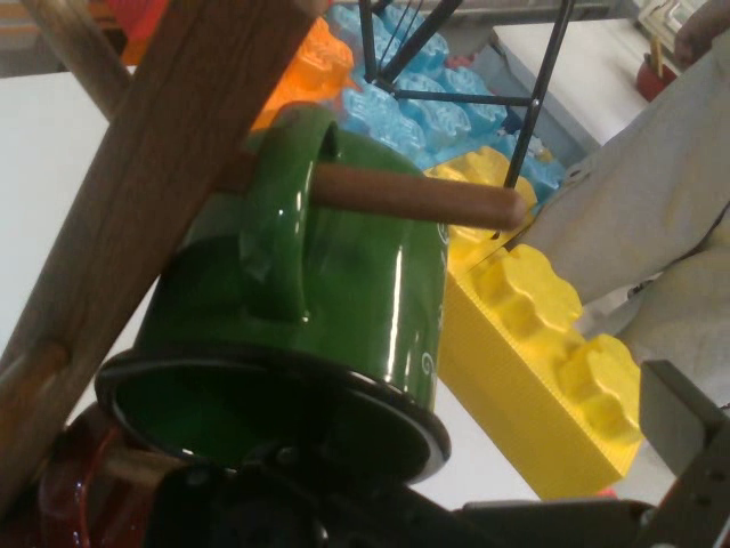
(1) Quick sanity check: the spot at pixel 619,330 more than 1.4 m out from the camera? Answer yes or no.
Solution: No
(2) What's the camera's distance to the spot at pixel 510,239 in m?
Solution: ~1.030 m
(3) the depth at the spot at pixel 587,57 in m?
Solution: ~1.604 m
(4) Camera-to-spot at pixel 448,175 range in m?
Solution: ~0.968 m
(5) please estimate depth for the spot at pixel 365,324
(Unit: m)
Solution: ~0.151 m
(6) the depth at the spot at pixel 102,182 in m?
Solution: ~0.138 m
